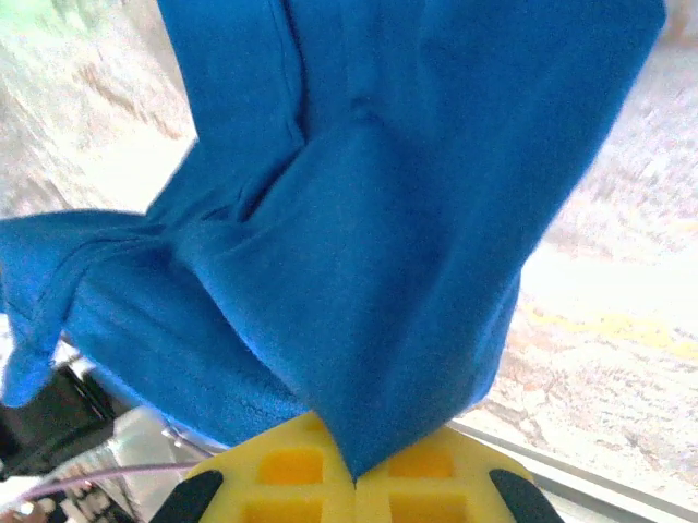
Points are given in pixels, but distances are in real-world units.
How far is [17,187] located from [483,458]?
0.640m

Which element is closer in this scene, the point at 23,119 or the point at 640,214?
the point at 640,214

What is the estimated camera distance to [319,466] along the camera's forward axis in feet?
0.234

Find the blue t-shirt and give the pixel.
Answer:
(404,218)

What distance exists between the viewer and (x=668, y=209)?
0.490 ft

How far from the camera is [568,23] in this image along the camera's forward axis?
14.1 centimetres

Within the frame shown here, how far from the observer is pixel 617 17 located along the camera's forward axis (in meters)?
0.134

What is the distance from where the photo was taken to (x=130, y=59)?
0.292m

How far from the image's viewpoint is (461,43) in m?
0.160

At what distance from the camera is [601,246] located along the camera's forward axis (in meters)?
0.167

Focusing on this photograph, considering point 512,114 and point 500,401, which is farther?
point 500,401

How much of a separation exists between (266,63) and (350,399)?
0.607 ft

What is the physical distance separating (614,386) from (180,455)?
1.832 feet

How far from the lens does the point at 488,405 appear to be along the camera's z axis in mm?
232

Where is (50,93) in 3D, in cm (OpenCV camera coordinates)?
(-26.7, -15.1, 37.6)

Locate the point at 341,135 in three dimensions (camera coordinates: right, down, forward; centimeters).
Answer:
(-0.4, -5.8, 19.6)

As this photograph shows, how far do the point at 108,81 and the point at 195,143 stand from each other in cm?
12.4
